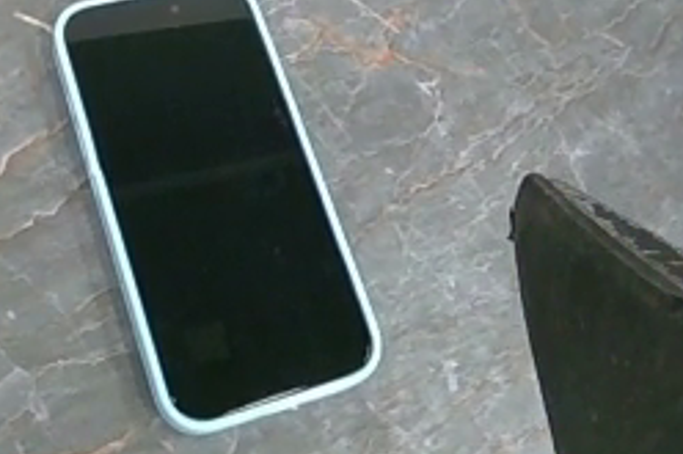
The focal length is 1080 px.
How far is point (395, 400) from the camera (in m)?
0.354
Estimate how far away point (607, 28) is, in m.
0.437
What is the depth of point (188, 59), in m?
0.377
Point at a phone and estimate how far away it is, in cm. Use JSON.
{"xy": [229, 249], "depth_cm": 35.2}
